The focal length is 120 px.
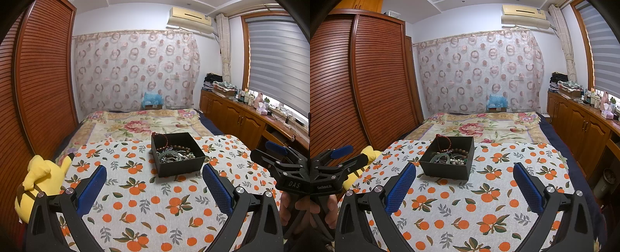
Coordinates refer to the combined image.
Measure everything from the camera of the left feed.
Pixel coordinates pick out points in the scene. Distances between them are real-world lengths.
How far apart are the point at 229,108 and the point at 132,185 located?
5.699ft

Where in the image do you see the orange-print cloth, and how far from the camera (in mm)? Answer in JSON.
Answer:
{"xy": [136, 204], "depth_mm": 232}

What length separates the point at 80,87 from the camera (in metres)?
1.77

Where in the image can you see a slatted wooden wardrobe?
(44, 86)

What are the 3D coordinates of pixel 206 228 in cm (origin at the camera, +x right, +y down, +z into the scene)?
(10.8, 20.3, 17.2)

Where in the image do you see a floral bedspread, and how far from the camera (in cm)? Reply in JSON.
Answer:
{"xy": [145, 123], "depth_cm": 124.2}

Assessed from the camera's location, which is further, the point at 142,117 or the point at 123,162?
the point at 142,117

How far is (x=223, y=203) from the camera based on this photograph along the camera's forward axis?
0.06m

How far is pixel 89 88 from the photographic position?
5.962ft

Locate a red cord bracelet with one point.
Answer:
(162, 136)

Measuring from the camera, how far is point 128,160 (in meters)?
0.35

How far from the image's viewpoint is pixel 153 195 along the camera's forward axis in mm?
254

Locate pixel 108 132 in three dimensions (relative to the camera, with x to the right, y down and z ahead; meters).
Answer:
(-0.435, 0.005, 1.062)

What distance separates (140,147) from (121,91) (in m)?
1.83

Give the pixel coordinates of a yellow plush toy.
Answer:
(40,184)

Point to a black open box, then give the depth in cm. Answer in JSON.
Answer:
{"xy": [179, 167], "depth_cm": 29.3}

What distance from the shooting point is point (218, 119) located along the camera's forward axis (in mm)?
1762

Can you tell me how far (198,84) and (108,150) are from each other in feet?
7.41

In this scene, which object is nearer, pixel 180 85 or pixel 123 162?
pixel 123 162

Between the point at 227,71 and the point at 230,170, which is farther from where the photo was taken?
the point at 227,71

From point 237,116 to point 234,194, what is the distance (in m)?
1.69

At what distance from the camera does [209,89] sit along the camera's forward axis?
199.6cm

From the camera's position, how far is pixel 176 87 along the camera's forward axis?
2.09 meters
